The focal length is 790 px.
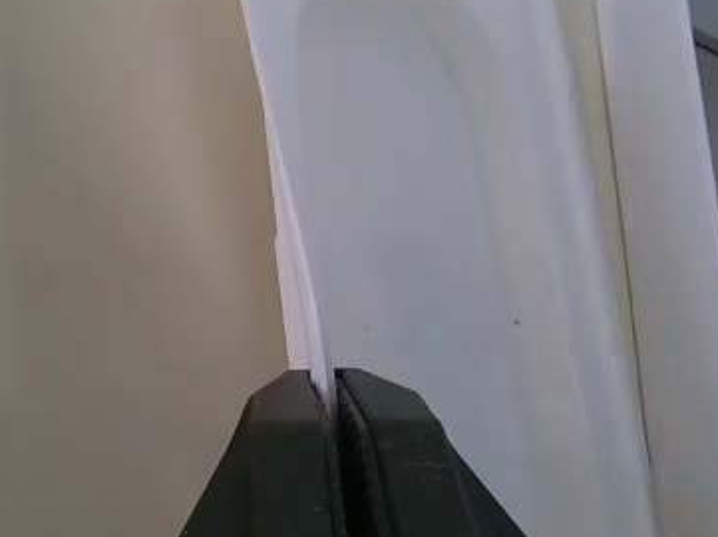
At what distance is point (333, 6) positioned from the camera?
14.2cm

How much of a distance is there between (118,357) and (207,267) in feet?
0.064

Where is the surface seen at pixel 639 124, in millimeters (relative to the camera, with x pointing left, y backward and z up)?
(-62, -189, 32)

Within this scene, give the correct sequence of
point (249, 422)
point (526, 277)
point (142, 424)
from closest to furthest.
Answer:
point (249, 422), point (142, 424), point (526, 277)

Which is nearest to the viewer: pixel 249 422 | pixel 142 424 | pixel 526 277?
pixel 249 422

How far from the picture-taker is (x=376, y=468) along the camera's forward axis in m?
0.071

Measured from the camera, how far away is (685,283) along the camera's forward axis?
0.569ft

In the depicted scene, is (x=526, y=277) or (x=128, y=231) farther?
(x=526, y=277)

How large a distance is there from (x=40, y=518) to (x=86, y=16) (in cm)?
7.3

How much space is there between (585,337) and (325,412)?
96 mm

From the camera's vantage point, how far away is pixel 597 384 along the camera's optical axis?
164 millimetres

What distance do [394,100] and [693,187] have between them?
2.76 inches

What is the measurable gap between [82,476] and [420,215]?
0.075 metres

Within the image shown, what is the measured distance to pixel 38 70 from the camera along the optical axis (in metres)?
0.109

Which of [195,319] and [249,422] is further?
[195,319]

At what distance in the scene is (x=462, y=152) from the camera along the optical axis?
15.7cm

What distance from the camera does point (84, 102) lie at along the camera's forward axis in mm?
112

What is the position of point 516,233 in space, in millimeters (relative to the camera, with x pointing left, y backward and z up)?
(-30, -161, 7)

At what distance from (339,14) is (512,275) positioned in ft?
0.194

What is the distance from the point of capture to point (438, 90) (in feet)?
0.514

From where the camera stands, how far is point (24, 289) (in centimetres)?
10.0

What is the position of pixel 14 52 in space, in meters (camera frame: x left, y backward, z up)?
(0.049, -0.108, 0.031)

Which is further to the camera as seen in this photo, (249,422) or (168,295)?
(168,295)
